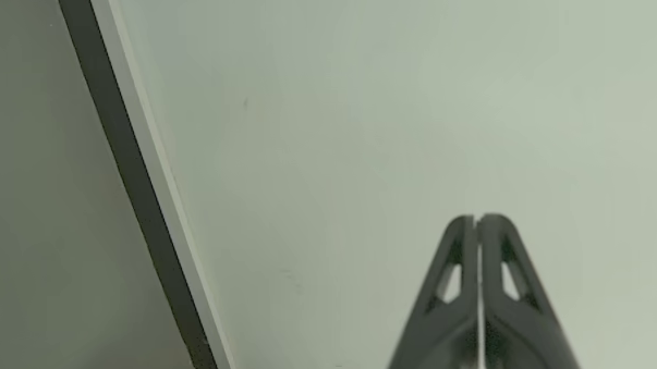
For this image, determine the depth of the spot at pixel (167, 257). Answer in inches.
34.5 inches

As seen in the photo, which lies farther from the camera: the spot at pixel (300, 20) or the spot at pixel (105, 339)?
The spot at pixel (105, 339)

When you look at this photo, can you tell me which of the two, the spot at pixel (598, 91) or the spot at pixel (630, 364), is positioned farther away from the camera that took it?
The spot at pixel (630, 364)

